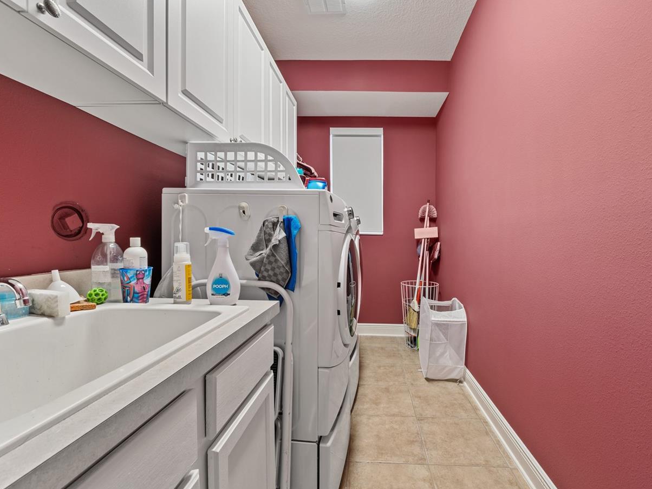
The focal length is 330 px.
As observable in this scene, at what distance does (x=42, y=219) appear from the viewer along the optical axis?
1102mm

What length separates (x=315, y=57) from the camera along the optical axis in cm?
296

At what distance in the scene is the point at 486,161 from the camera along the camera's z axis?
1969mm

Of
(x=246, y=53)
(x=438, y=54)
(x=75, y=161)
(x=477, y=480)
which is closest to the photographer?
(x=75, y=161)

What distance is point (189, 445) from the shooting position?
638 mm

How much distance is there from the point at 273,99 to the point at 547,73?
5.88ft

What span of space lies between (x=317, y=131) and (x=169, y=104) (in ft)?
8.60

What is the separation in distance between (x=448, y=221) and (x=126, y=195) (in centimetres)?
244

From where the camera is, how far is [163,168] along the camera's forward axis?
1.71 m

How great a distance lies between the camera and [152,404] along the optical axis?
21.0 inches

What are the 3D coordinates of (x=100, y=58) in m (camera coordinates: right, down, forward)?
(-0.55, -0.47, 0.87)

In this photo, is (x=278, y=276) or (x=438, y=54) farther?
(x=438, y=54)

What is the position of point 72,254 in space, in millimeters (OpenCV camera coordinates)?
(-823, 30, 1193)

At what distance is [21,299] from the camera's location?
89cm

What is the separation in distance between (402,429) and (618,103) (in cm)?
182

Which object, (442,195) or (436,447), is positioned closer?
(436,447)

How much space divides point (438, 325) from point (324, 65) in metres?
2.45

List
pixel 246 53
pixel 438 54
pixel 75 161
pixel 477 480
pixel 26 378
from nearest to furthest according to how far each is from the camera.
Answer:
pixel 26 378
pixel 75 161
pixel 477 480
pixel 246 53
pixel 438 54

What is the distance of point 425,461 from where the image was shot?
5.30 ft

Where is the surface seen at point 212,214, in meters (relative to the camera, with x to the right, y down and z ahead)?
(-0.44, -0.12, 1.36)

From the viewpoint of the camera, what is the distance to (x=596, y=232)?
0.98m

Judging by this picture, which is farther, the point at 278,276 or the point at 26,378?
the point at 278,276

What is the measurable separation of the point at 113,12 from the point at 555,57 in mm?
1505
